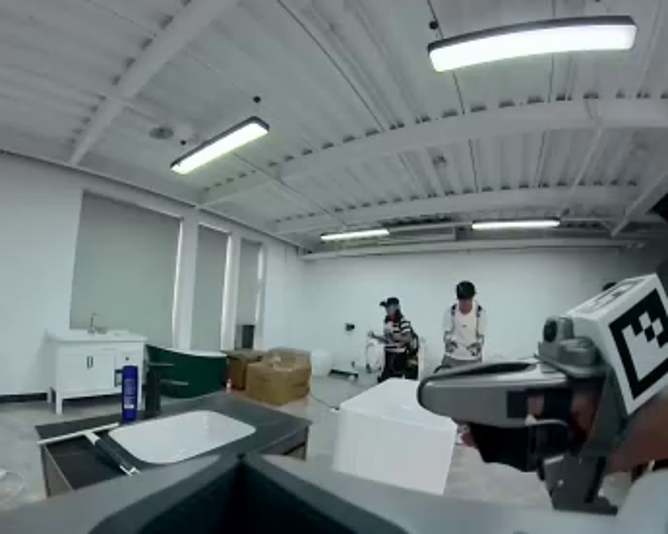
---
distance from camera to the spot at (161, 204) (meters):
3.58
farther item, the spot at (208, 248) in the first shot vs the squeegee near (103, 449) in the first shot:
spot at (208, 248) in the first shot
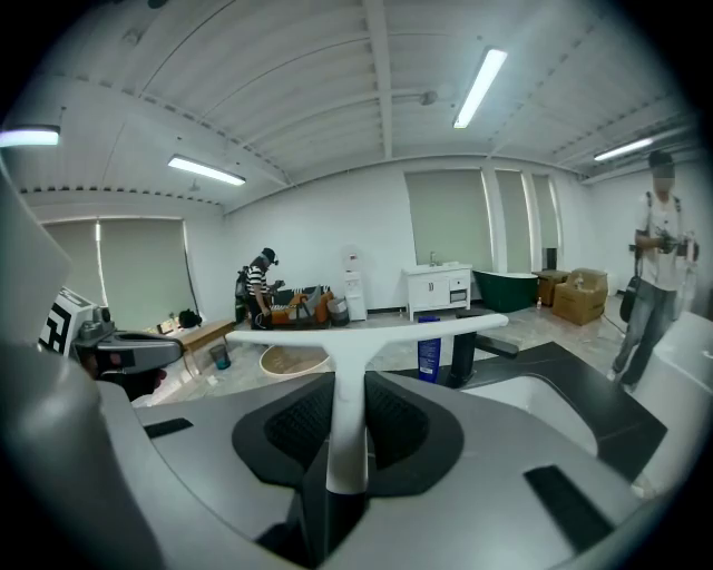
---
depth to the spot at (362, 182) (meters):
2.68
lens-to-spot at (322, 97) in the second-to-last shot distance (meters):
2.31
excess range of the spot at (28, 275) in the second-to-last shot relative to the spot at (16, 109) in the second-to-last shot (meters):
0.42
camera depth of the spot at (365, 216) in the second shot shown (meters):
2.80
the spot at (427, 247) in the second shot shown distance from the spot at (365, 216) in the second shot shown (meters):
1.20
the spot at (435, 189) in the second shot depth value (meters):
2.54
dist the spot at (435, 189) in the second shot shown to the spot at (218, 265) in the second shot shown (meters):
4.56
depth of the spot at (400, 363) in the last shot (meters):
1.61
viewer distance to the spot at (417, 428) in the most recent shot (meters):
0.07
